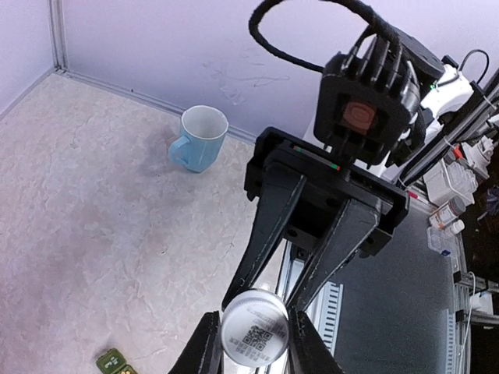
### To turn away from the bottle located at x=454, y=206, should the wrist camera pan right or left?
left

### If the bottle located at x=454, y=206 is pushed straight away from the pale blue mug, which way does the bottle located at x=454, y=206 slide in the image, left or right?
right

### Starting a slow upward pan at the bottom of the picture, which would a viewer see before the other: the pale blue mug or the cap located at x=255, y=329?
the cap

### Switching sharp focus from the bottle located at x=454, y=206 to the cap located at x=255, y=329, should the focus distance move farther or nearer?
nearer

